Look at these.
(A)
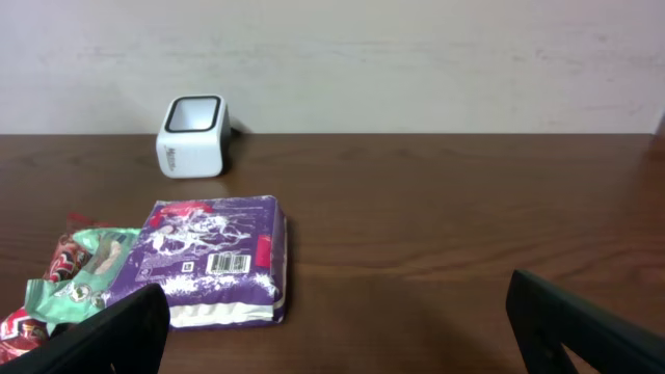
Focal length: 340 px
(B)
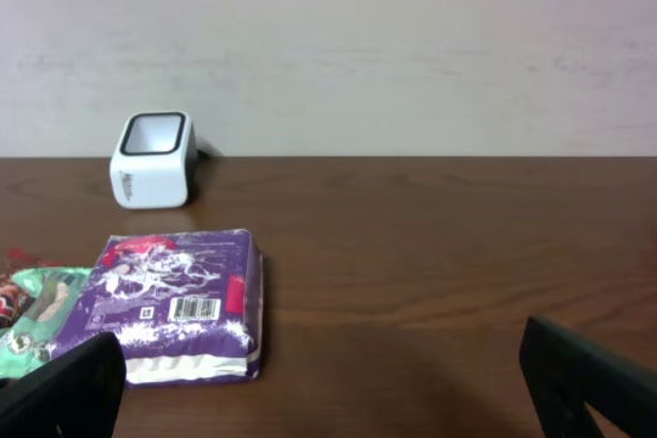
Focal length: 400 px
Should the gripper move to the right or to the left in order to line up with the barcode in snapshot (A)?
left
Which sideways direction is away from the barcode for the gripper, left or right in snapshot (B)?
right
